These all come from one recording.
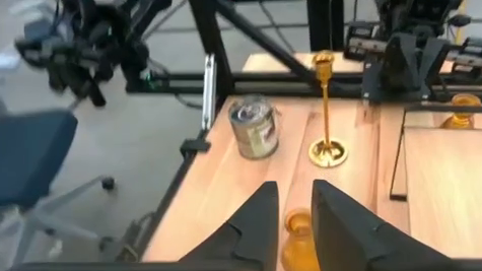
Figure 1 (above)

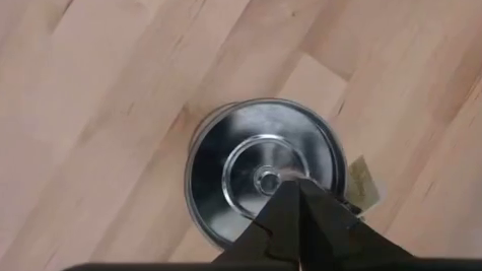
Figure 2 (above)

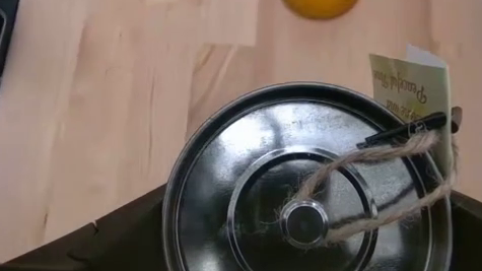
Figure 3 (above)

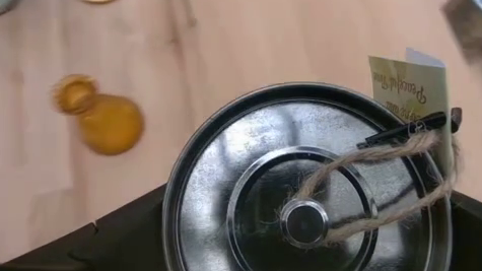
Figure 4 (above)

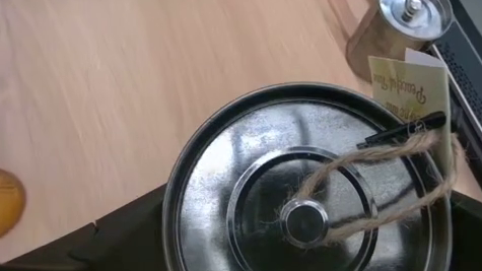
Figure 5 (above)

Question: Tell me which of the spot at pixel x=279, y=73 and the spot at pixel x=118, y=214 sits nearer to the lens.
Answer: spot at pixel x=118, y=214

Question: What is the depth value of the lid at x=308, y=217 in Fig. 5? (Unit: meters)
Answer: 0.08

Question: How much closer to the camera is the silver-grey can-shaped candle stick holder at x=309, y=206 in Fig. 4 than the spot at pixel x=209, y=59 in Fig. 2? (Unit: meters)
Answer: 0.15

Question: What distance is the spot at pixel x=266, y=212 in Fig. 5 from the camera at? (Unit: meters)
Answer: 0.09

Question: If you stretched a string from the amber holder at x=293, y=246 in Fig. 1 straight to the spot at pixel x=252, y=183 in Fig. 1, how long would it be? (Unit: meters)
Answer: 0.17

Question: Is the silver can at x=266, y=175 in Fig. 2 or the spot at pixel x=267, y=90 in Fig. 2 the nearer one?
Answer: silver can at x=266, y=175 in Fig. 2

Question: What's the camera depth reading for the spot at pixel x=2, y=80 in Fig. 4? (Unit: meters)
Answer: 0.40

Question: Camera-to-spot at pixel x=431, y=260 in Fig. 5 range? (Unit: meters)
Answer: 0.08

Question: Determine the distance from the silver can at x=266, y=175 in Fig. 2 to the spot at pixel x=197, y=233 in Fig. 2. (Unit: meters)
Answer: 0.12

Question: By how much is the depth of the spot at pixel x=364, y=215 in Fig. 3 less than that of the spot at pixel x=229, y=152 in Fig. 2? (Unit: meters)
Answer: 0.06

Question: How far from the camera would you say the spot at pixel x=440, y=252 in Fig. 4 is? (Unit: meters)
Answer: 0.08

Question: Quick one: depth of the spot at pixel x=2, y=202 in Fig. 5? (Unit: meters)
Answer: 0.31

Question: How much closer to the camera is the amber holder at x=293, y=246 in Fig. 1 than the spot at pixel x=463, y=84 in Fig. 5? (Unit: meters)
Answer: 0.15

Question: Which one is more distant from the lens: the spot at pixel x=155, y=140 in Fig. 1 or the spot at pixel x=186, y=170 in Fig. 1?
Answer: spot at pixel x=155, y=140 in Fig. 1

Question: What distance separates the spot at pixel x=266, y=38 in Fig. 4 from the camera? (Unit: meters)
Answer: 0.25

